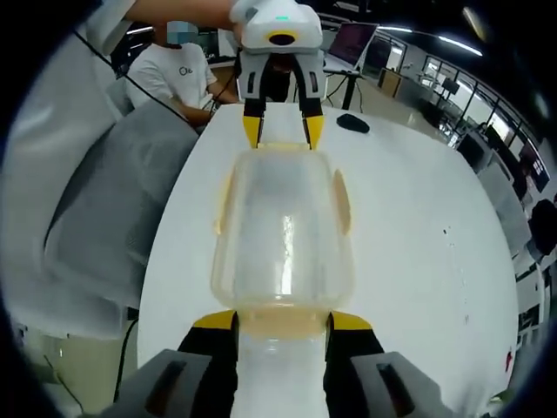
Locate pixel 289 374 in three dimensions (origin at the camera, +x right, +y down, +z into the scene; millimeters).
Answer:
(12, 192, 172)

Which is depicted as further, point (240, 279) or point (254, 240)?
point (254, 240)

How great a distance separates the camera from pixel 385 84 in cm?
301.2

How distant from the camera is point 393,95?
2995mm

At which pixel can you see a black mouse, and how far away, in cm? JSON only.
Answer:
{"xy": [351, 124], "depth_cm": 45.2}

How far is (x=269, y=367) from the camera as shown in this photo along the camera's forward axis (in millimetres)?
177

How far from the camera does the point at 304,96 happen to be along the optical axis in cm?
16.8

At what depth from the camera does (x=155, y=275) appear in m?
0.23

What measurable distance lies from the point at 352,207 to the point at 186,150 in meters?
0.40

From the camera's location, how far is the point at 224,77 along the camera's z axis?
120.1 centimetres

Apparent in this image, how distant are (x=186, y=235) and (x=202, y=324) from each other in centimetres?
22.0

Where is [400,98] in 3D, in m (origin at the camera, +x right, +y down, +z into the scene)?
(2.972, -3.029, 2.969)

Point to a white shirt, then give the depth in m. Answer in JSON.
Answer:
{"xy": [178, 83], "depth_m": 0.552}

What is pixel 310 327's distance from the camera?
10.7 centimetres

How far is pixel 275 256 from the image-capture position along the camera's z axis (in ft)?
0.65

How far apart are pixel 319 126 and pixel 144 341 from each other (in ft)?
1.25

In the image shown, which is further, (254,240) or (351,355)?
(254,240)

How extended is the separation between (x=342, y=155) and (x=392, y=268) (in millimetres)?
272

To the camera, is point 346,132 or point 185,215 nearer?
point 185,215
